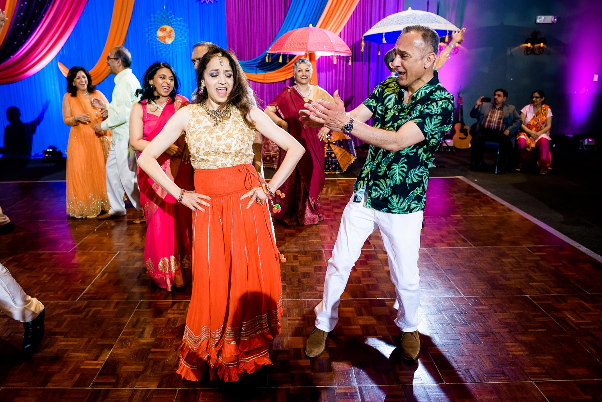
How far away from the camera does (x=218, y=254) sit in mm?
2158

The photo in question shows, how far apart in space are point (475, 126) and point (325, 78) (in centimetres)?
276

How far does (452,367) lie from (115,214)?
3.70m

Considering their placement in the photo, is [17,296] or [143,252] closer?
[17,296]

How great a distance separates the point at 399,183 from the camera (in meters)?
2.21

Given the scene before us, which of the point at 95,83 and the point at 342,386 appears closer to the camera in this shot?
the point at 342,386

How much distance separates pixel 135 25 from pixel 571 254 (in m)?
7.31

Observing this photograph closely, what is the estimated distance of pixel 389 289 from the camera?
320cm

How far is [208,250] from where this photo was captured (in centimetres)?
215

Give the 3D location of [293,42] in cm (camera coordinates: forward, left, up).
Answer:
(592, 9, 202)

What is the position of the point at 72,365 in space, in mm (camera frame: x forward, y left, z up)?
(2389, 1175, -844)

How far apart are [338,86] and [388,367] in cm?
674

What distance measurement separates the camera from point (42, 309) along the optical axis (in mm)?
2549

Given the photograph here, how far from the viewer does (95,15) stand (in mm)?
7809

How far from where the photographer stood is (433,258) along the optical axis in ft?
12.2

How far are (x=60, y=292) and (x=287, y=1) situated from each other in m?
6.42

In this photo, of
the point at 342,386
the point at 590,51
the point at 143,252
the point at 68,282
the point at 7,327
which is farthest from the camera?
the point at 590,51

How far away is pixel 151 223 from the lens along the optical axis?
124 inches

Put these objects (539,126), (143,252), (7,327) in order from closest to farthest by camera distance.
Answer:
(7,327) < (143,252) < (539,126)

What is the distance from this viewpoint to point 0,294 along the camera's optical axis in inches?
89.7

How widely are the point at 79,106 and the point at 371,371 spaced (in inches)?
158

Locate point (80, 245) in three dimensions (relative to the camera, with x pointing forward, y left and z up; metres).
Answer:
(4.02, 1.91, -0.39)

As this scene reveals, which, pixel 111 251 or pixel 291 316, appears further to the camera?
pixel 111 251
